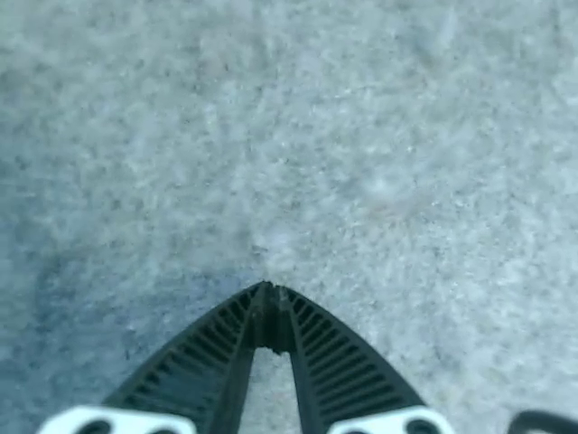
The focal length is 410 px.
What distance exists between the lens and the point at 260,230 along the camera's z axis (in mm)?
137

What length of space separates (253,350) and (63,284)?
0.068m

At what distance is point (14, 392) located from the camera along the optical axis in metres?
0.127

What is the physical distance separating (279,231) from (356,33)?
0.251ft

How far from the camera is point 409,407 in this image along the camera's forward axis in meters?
0.080

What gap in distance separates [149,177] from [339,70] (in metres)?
0.076

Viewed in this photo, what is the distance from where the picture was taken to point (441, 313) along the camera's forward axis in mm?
135

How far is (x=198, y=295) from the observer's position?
0.133 m

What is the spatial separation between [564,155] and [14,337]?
0.635ft

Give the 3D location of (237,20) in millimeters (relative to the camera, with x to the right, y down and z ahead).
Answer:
(-22, -70, 146)

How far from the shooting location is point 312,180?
5.49 inches

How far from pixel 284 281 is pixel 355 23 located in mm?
95

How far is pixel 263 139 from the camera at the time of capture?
140mm

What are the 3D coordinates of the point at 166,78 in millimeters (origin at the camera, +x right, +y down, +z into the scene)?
(-46, -48, 142)

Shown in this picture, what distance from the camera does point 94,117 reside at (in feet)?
0.457

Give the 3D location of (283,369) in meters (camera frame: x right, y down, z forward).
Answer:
(-0.005, 0.049, 0.130)

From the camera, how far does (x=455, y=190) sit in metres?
0.141

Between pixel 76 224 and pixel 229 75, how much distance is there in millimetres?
72

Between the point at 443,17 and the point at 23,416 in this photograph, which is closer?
the point at 23,416
